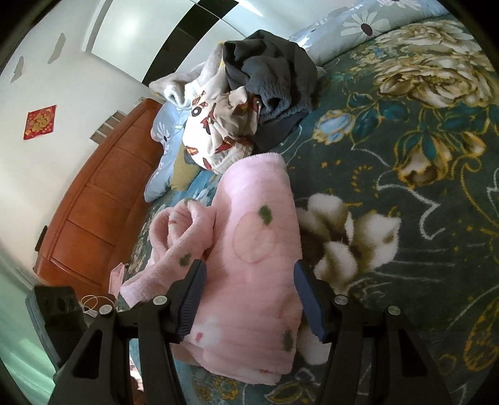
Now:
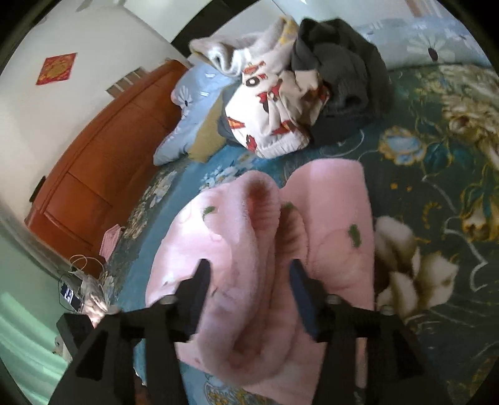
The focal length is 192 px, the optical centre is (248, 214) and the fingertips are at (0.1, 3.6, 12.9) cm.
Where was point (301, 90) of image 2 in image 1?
[231, 107]
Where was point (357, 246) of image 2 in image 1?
[267, 222]
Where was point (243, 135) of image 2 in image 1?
[200, 158]
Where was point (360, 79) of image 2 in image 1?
[280, 81]
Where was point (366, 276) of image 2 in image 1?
[279, 247]
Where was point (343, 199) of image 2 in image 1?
[256, 188]
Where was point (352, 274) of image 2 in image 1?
[264, 248]
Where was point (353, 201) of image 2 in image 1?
[266, 186]
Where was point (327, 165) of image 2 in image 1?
[246, 166]
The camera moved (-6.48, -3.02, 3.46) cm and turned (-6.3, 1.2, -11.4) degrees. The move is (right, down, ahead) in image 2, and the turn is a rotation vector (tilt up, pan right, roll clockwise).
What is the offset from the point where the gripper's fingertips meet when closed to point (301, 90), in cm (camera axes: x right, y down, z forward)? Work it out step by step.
In image 1: (231, 107)
Lens distortion: too large to triangulate
Estimated depth: about 20.7 cm
Right of the camera: about 6.9 cm
Down from the camera: about -16.4 cm
Offset = (right, down, depth) - fingertips = (6.9, -16.4, 20.7) - (0.1, 3.6, 12.9) = (6.8, -20.0, 7.8) cm
Between the fingers? no
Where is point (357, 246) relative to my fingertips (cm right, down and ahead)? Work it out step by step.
In image 1: (267, 222)
Lens distortion: too large to triangulate
Estimated depth: about 11.9 cm
Right of the camera: about 7.7 cm
Down from the camera: about 2.3 cm
Offset = (right, down, depth) - fingertips = (7.7, 2.3, 11.9) - (0.1, 3.6, 12.9) = (7.6, -1.3, -1.0) cm
Between the fingers? no
